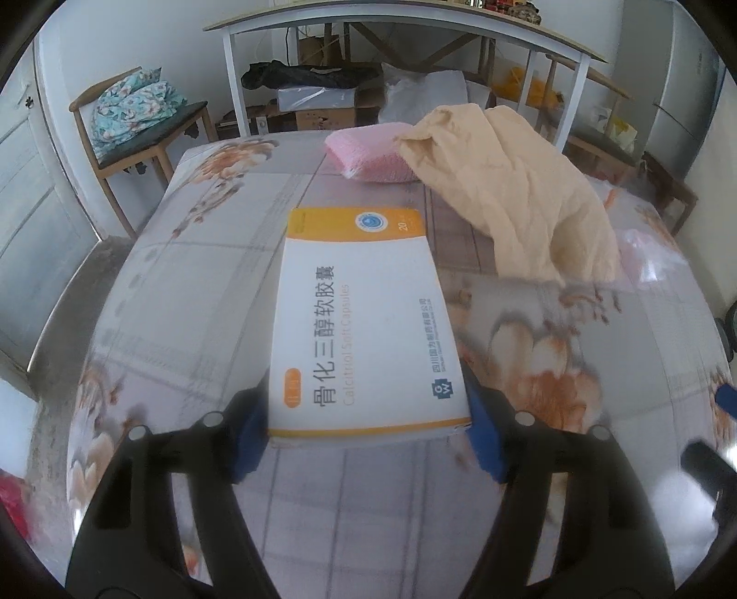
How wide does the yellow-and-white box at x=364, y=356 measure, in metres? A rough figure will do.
0.07 metres
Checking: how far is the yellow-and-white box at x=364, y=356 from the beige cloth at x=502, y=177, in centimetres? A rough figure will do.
11 centimetres
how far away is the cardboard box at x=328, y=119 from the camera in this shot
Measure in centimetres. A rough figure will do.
91 centimetres
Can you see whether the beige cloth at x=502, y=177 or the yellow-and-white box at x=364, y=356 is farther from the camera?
the beige cloth
